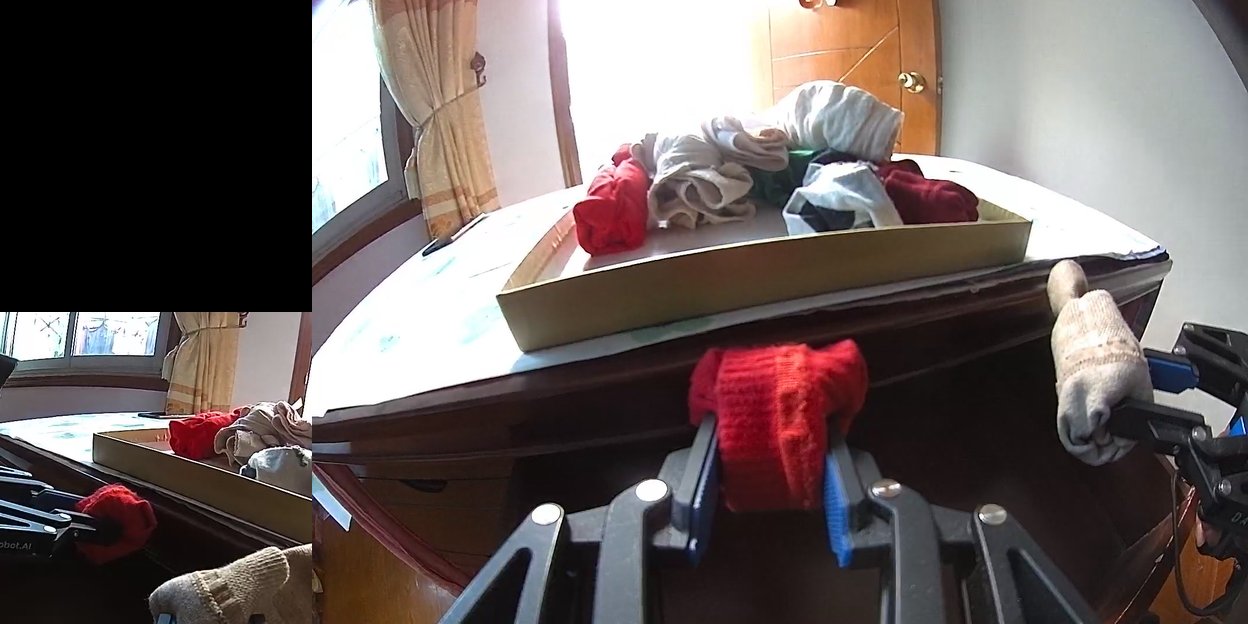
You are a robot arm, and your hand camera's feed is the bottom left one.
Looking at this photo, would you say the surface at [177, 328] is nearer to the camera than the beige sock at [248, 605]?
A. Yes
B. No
B.
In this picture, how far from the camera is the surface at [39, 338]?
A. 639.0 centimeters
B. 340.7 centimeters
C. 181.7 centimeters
C.
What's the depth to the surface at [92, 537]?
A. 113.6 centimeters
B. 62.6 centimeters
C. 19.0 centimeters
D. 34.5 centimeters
C.
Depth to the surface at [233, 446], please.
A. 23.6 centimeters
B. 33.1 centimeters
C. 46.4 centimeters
B.
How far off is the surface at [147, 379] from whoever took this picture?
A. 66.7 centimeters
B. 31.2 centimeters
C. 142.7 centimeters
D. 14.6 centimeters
C.
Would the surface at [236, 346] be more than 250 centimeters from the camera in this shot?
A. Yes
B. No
B.
